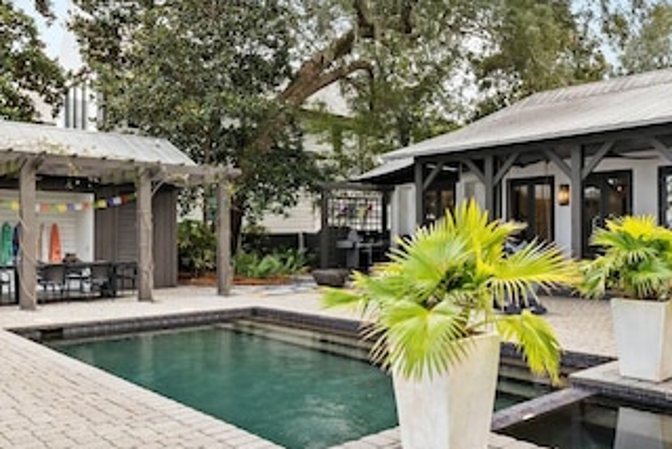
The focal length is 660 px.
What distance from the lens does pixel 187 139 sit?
50.6ft

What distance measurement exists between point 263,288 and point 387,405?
8298 millimetres

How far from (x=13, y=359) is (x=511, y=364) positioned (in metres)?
4.84

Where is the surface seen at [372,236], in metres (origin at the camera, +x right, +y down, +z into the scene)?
(1.01, 0.30, 17.16)

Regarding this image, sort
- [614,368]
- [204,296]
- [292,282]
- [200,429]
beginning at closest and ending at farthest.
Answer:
[200,429]
[614,368]
[204,296]
[292,282]

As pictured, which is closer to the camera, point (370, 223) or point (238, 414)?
point (238, 414)

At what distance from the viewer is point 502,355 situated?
6.69m

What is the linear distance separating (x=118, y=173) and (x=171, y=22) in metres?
4.89

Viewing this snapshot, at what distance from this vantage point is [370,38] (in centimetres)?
1517

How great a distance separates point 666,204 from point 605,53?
970 centimetres

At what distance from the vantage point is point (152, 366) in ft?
23.9

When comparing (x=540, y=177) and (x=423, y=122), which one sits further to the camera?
(x=423, y=122)

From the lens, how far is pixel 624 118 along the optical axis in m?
9.40

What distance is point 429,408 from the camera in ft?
11.3

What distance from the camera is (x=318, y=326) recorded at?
9.34 metres

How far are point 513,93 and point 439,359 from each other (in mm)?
16099

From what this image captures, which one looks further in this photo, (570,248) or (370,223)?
(370,223)

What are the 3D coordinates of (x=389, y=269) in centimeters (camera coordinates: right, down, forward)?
(32, 26, 379)

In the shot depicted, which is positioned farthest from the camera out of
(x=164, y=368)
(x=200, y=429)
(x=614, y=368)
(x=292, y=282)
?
(x=292, y=282)

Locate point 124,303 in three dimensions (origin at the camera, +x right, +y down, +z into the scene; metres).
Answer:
(-3.51, 1.34, 11.57)

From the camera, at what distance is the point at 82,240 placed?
1362 cm

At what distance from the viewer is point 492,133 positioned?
39.2ft

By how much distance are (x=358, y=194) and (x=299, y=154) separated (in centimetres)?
279
